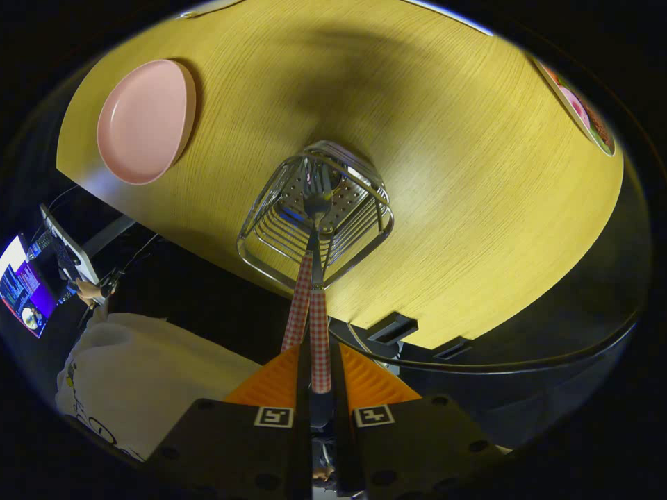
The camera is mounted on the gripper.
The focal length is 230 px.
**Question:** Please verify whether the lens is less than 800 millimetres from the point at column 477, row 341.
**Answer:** yes

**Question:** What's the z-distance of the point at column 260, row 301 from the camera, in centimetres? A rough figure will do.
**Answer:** 32

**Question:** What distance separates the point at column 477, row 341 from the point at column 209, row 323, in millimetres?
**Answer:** 474

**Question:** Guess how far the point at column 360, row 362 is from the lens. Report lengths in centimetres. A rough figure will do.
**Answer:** 11

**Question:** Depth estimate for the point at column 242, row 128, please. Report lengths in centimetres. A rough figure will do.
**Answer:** 18

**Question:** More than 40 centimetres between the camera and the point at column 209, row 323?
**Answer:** no

